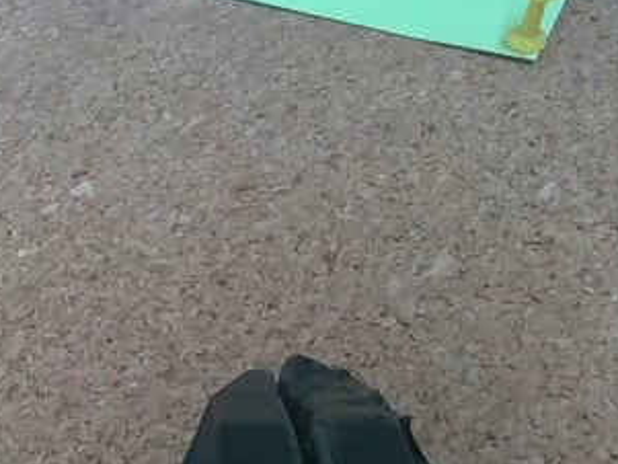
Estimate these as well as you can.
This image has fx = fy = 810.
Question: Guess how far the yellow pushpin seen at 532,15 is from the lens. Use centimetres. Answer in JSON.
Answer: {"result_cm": 17.3}

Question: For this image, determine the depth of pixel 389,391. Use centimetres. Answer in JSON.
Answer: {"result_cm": 10.8}

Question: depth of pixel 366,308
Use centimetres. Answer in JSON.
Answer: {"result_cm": 11.9}

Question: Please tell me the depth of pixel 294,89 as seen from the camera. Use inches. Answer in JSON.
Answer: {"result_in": 6.3}

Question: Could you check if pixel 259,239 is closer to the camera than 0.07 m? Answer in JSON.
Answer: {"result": false}

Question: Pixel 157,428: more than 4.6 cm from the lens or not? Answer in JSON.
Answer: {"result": true}

